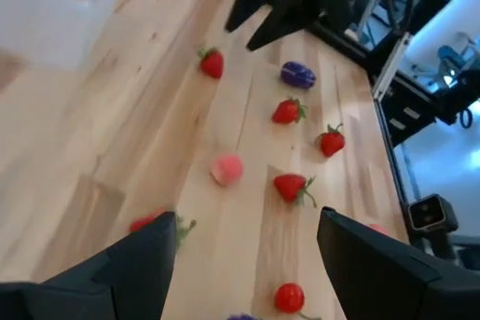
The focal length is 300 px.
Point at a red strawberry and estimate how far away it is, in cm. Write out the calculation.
Position in the image: (292, 185)
Opposite edges: (293, 202), (298, 174)
Size in pixels = √((298 - 293)² + (202 - 174)²) = 28 px
True size ≈ 3.1 cm
Depth = focal length × true size / size in pixels = 300 × 3.1 / 28 = 33.2 cm
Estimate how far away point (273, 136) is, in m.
0.395
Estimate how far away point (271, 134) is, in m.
0.396
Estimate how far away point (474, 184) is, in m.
2.403
